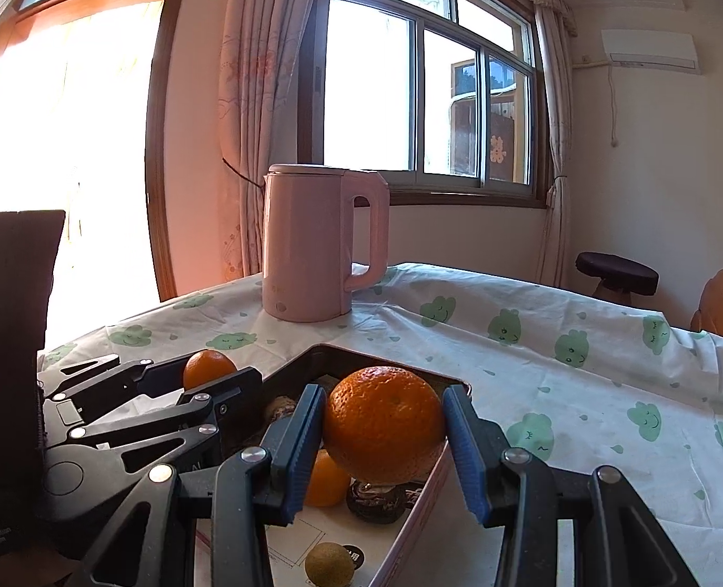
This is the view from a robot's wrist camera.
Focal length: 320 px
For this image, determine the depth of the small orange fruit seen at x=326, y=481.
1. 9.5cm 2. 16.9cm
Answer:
2. 16.9cm
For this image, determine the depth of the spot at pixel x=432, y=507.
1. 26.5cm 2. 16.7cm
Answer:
2. 16.7cm
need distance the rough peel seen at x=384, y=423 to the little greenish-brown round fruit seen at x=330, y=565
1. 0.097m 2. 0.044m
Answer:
1. 0.097m
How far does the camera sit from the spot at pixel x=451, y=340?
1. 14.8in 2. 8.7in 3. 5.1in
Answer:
1. 14.8in
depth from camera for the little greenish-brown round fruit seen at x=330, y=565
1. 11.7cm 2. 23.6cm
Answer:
1. 11.7cm
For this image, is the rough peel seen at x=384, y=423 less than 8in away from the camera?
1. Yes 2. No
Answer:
1. Yes
